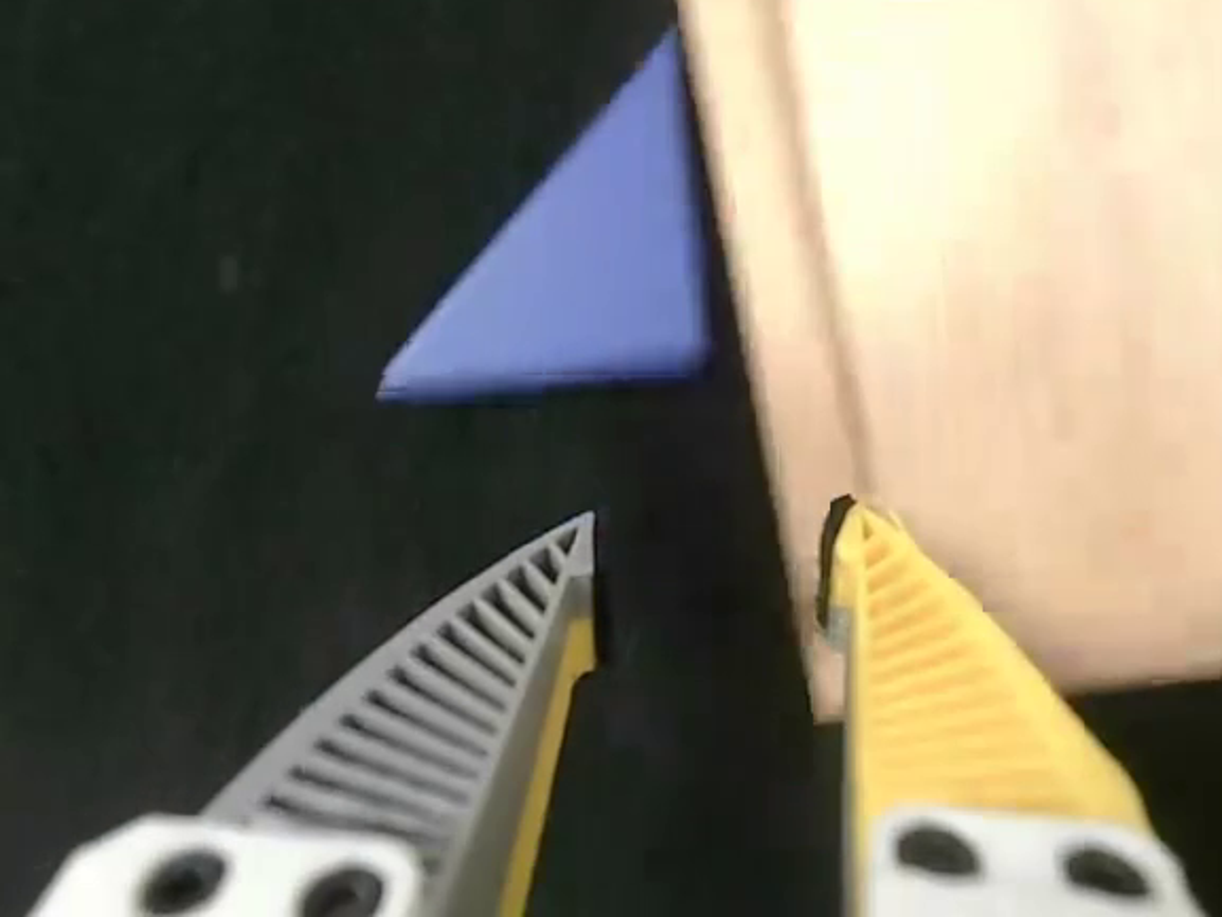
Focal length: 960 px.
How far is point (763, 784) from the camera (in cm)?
13.9
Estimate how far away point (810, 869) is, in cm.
13.8
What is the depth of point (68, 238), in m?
0.152
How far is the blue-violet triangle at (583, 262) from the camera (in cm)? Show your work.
Physical size ≈ 3.4 cm
Endpoints: (519, 208), (704, 363)
Apparent size = √((704 − 519)² + (363 − 208)²) = 241 px
Depth = focal length × physical size ÷ apparent size = 960 × 3.4 ÷ 241 = 13.5 cm
